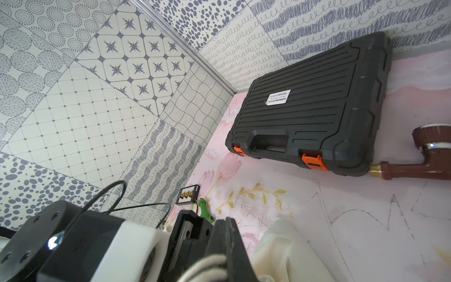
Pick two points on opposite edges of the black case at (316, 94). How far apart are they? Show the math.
Real span ≈ 36.6 cm
Opposite edges: (253, 82), (381, 107)
Apparent span = √((381 - 253)² + (107 - 82)²) = 130 px
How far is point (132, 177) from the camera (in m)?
0.70
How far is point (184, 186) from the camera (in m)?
0.83
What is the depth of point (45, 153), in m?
0.56
